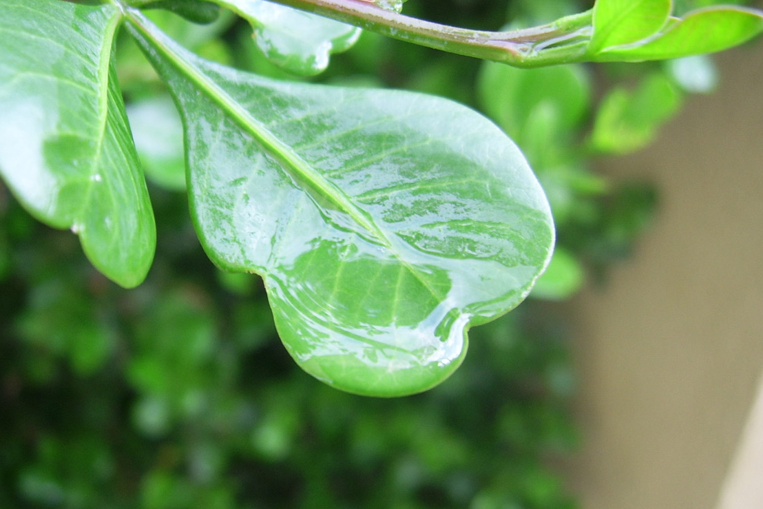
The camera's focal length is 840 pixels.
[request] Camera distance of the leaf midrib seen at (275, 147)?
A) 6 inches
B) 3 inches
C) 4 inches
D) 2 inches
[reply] B) 3 inches
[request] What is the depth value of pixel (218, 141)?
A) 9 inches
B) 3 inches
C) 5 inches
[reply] B) 3 inches
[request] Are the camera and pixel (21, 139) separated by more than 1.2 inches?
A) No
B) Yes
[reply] B) Yes
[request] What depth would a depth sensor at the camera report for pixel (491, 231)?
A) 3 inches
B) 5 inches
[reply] A) 3 inches
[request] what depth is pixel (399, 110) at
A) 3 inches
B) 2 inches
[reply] A) 3 inches
